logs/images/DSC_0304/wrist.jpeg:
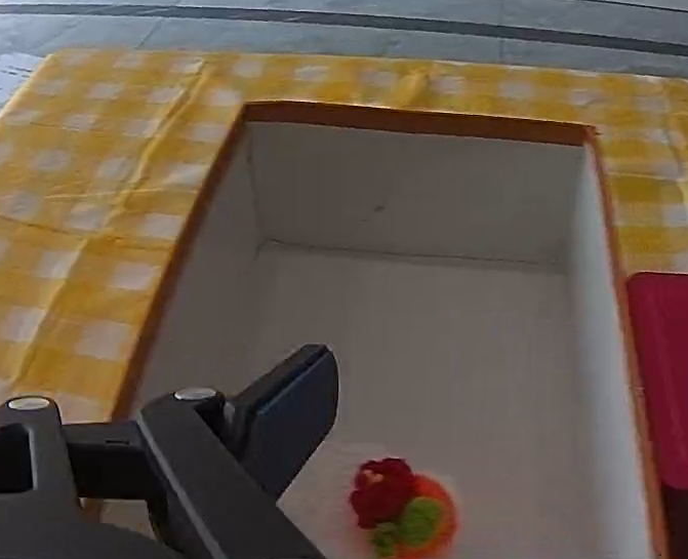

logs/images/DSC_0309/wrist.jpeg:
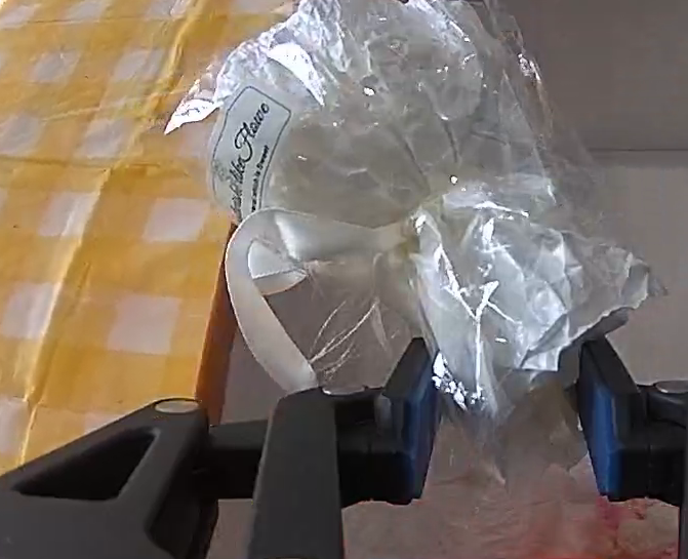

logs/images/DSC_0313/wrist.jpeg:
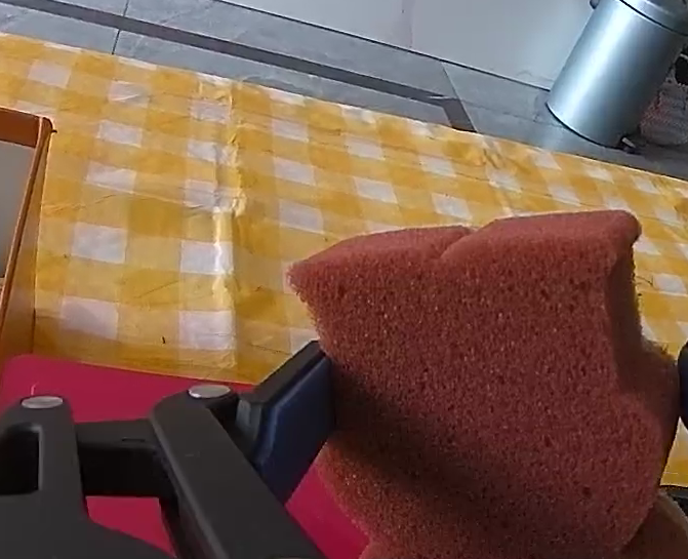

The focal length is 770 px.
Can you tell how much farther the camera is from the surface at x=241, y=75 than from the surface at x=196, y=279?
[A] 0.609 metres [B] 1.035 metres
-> B
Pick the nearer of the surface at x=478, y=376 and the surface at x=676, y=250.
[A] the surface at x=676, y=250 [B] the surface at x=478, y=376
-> B
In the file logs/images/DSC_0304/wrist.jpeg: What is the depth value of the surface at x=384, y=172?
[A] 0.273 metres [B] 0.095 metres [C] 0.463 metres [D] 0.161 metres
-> C
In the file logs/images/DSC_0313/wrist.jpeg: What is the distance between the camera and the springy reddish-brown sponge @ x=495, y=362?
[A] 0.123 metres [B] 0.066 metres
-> A
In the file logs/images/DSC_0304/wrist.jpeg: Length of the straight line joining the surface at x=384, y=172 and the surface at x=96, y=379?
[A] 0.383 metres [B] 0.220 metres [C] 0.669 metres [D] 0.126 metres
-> B
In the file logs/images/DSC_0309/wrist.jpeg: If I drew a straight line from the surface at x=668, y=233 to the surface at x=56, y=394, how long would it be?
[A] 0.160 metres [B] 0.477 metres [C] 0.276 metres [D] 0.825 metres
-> C
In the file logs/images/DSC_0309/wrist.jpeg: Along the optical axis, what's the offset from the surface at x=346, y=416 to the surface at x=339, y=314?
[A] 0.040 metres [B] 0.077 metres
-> A
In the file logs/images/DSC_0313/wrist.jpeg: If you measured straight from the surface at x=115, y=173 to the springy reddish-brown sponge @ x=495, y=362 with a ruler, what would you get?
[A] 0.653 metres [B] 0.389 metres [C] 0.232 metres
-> B
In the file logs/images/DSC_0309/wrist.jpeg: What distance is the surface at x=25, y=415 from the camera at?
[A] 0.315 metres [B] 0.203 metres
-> A
